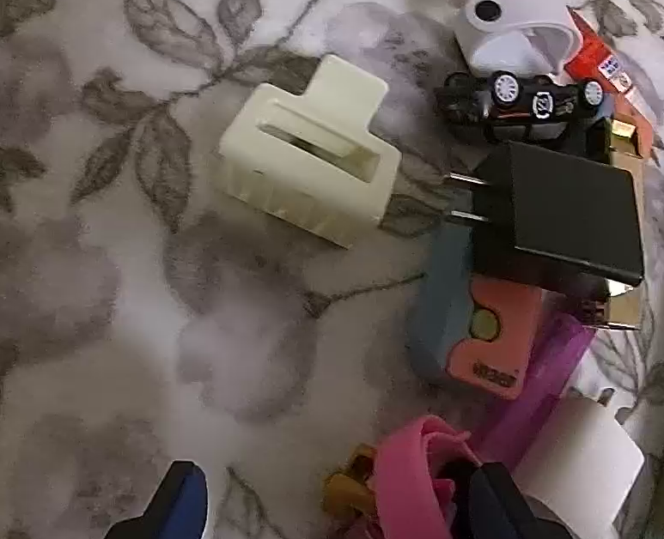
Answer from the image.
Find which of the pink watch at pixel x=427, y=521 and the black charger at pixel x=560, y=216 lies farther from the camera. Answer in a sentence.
The black charger is the more distant one.
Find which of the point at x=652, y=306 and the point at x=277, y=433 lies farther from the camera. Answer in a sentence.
The point at x=652, y=306 is the more distant one.
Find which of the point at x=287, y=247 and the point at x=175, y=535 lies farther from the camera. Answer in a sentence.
The point at x=287, y=247 is the more distant one.
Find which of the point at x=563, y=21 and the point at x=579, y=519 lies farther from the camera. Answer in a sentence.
The point at x=563, y=21 is the more distant one.
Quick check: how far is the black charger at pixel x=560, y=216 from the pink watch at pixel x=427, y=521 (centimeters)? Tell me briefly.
Roughly 9.5 cm.
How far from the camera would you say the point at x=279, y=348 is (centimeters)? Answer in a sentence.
I'd say 16.1 cm.
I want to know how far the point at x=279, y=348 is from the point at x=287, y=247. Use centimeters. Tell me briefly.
About 3.2 cm.
